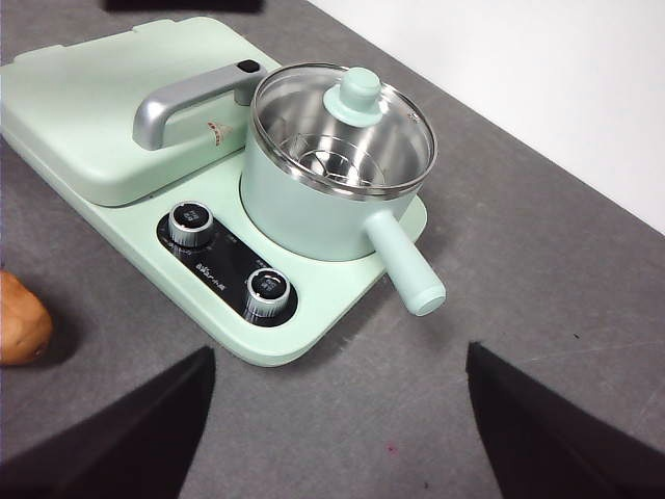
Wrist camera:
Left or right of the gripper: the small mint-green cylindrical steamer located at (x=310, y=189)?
Left.
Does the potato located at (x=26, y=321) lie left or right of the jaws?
Left.
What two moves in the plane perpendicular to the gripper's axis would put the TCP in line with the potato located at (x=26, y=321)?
8.3in to the left, then 3.4in down.
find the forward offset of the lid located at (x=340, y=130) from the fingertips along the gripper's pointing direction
Roughly 11.5in.
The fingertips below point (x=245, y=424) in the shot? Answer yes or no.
No.
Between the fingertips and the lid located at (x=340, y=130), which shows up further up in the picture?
The lid located at (x=340, y=130).
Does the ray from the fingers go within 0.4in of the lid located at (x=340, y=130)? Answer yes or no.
No.
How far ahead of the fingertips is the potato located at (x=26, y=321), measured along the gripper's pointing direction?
Roughly 6.7in.
